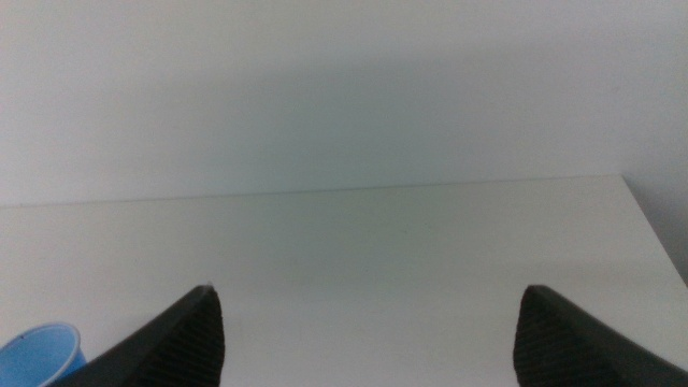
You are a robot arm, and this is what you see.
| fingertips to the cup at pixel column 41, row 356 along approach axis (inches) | 8.8 |
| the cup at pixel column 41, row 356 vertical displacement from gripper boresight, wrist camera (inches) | down 7.4 |
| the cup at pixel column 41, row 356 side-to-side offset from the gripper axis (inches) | left 9.9 |
